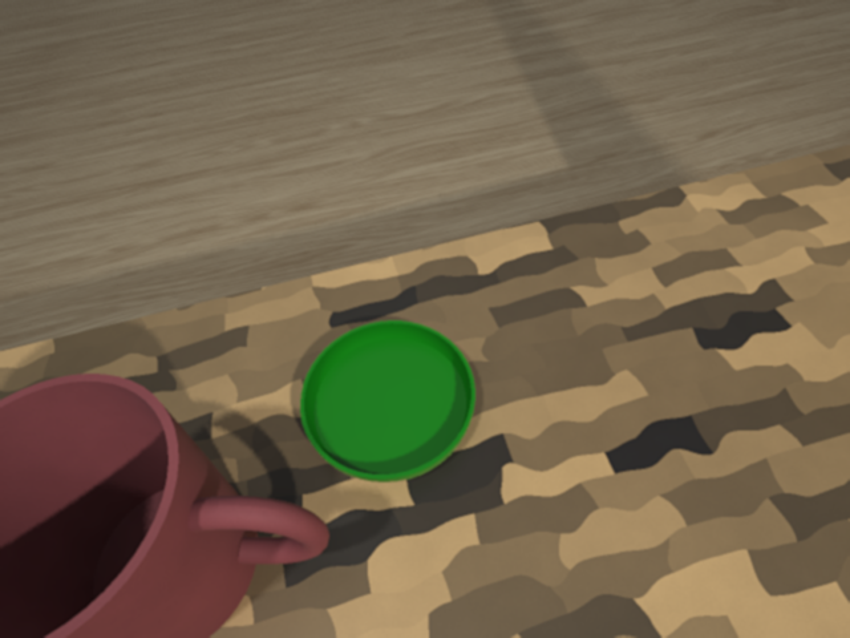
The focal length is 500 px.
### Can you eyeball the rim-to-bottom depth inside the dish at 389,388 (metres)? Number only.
0.01

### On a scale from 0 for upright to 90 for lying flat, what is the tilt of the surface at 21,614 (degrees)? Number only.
4

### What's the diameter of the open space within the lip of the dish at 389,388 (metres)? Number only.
0.08

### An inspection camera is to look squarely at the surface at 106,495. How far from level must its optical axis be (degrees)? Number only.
4

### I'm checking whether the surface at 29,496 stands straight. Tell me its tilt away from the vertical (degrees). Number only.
4

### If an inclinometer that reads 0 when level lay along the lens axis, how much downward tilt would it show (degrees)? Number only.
54

